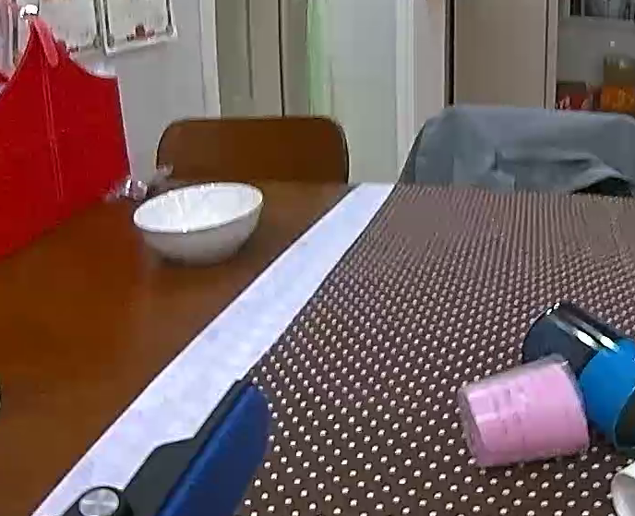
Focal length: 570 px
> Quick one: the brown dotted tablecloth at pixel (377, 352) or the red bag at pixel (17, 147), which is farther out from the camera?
red bag
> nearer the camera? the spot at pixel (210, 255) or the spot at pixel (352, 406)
spot at pixel (352, 406)
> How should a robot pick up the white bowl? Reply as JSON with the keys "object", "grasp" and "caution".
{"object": "white bowl", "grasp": "pinch the rim with one finger inside and one outside", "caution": "grip gently and keep it level, as it may be breakable"}
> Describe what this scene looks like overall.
A wooden table is partly covered by dark fabric with light dots, with a pale strip running along its edge. A white bowl and a red bag are on the left, while a pink cylinder and a blue and black cylindrical object lie on the right. Behind the table are a brown chair back and another chair draped with grey cloth.
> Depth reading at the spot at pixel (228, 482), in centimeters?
10.0
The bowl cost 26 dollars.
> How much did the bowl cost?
26 dollars
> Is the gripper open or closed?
Can't tell; only one finger is clearly visible.
